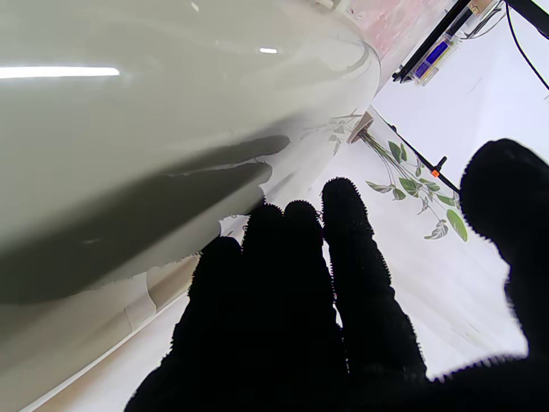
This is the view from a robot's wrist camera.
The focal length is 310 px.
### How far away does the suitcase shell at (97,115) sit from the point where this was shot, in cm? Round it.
It's about 7 cm away.

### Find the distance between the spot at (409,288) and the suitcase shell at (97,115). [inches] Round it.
I'd say 29 in.

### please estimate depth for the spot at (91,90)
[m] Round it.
The camera is 0.06 m from the spot at (91,90).

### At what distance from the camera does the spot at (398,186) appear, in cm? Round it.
I'd say 99 cm.

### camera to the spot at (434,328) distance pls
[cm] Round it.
64 cm from the camera.

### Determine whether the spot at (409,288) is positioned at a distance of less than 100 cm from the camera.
Yes

